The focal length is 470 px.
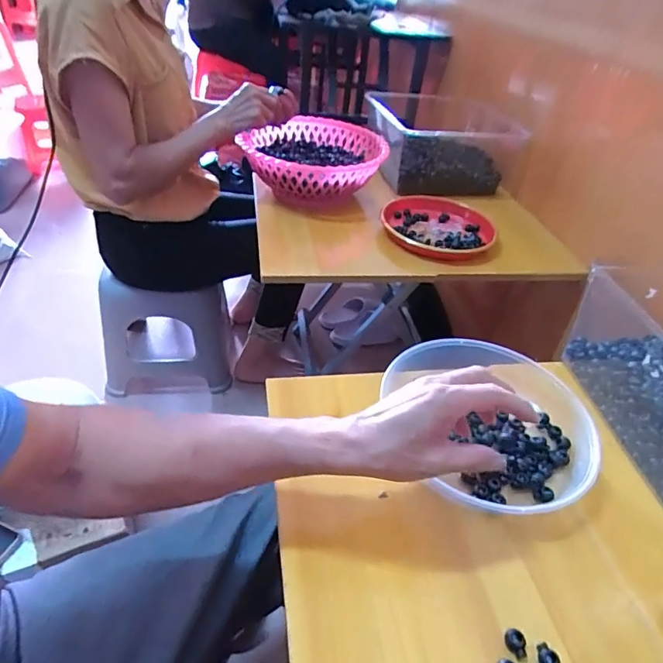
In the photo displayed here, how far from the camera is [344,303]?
1.530m

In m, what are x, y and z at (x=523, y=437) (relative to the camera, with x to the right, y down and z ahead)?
(0.214, 0.118, 0.518)

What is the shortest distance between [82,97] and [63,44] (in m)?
0.068

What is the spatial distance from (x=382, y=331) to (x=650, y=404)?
88.1cm

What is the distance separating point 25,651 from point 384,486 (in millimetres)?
354

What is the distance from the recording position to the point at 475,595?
1.295 ft

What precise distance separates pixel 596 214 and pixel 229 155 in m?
1.145

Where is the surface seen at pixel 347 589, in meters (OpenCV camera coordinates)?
(0.013, 0.217, 0.391)

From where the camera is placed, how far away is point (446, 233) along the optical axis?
90.3cm

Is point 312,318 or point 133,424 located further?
point 312,318

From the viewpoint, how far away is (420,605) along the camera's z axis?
38.8cm

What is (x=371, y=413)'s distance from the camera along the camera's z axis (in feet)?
1.201

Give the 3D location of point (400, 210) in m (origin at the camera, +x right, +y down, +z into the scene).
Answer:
(0.144, -0.255, 0.980)

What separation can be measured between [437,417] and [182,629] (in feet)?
1.122

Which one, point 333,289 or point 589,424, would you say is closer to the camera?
point 589,424

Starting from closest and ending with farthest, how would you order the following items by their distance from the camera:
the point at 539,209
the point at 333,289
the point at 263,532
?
the point at 263,532 < the point at 333,289 < the point at 539,209

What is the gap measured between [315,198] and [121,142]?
0.365 m

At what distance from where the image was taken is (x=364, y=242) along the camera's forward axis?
923 mm

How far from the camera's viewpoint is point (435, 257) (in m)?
0.841

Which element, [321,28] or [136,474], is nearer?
[136,474]

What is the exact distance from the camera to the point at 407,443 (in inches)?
13.51

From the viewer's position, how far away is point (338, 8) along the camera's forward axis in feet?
5.075

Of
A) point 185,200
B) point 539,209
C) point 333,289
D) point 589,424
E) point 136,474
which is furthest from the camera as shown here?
point 539,209
